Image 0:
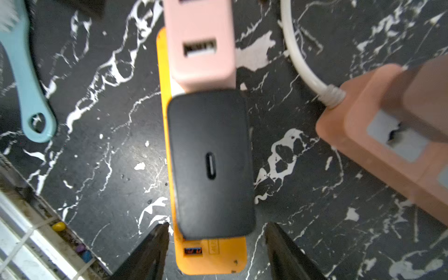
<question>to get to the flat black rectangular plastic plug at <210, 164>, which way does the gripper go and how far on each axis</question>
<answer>0.003m to the left, 0.058m up and 0.019m back</answer>
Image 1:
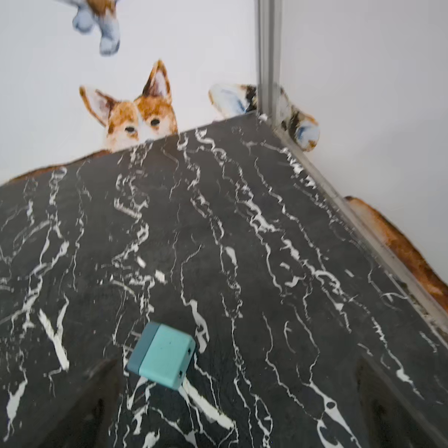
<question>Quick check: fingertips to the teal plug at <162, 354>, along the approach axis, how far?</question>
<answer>0.089m</answer>
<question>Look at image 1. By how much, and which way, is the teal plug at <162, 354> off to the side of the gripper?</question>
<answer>0.069m to the left</answer>
